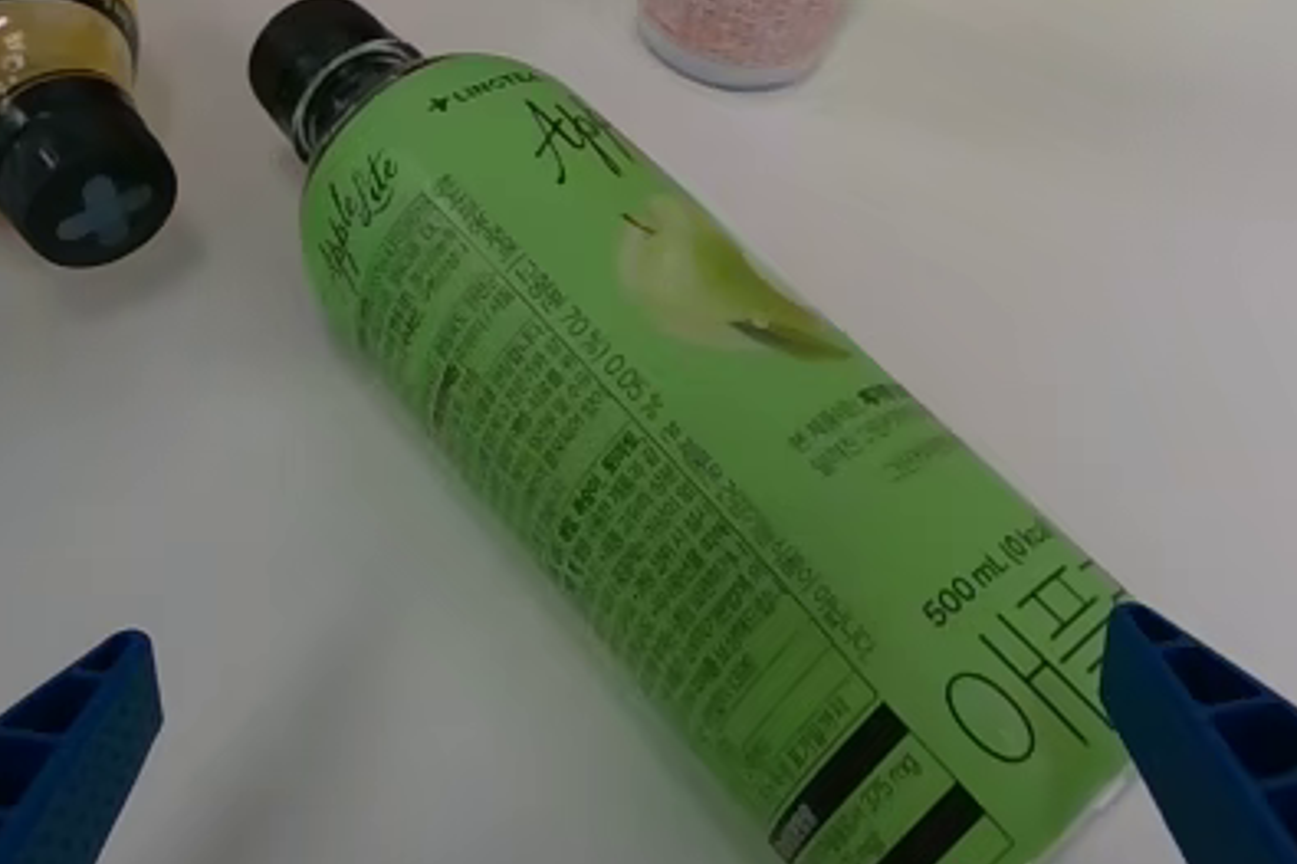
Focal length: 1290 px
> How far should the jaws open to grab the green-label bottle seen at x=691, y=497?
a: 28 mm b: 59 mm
b
